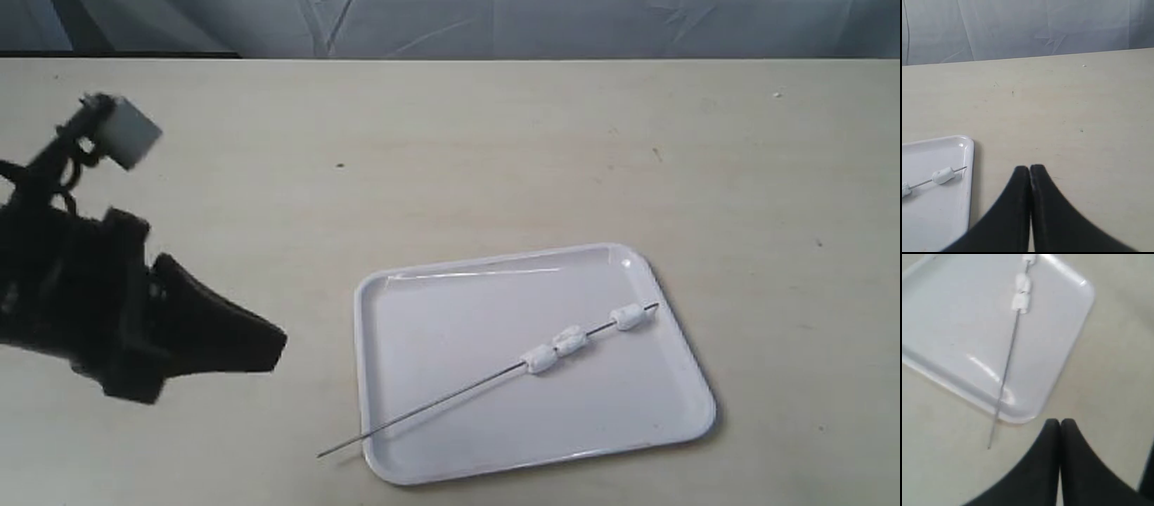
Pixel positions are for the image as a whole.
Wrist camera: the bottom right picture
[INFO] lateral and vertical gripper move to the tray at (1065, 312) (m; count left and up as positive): [-0.009, +0.013]
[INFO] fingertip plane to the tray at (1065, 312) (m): 0.299
